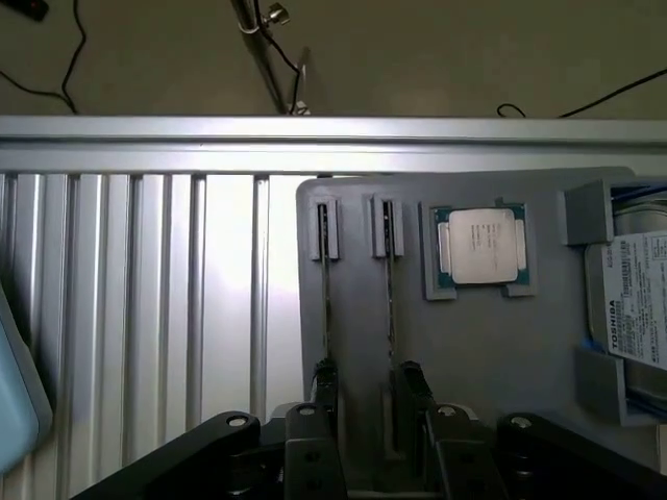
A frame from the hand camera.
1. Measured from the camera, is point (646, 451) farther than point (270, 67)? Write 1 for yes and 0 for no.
0
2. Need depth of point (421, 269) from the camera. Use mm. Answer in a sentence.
In this image, the depth of point (421, 269) is roughly 243 mm.
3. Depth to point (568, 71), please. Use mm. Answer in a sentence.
The distance between the lens and point (568, 71) is 1104 mm.
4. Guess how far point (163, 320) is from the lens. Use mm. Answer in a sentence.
Relative to the camera, point (163, 320) sits at a depth of 253 mm.
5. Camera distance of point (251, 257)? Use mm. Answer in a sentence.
The z-distance from the camera to point (251, 257) is 254 mm.
